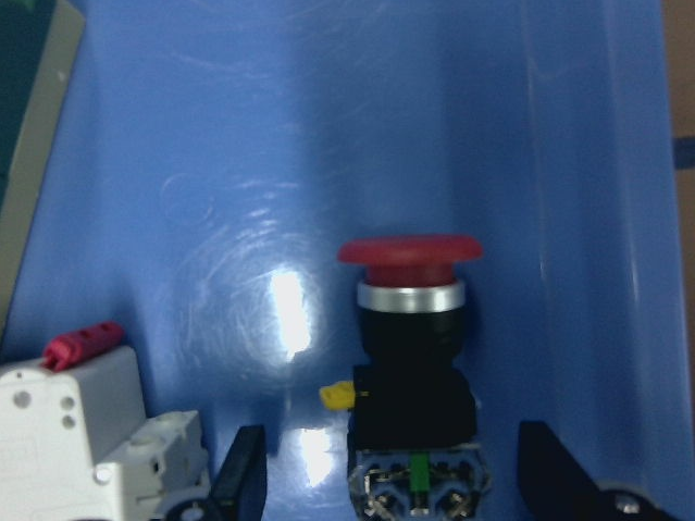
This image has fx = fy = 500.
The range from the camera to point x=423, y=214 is 15.6 cm.
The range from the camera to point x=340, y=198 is 15.6 cm.
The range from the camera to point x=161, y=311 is 15.6 cm.
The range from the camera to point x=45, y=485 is 12.3 cm.
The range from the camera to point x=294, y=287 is 15.6 cm.
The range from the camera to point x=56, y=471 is 12.3 cm.
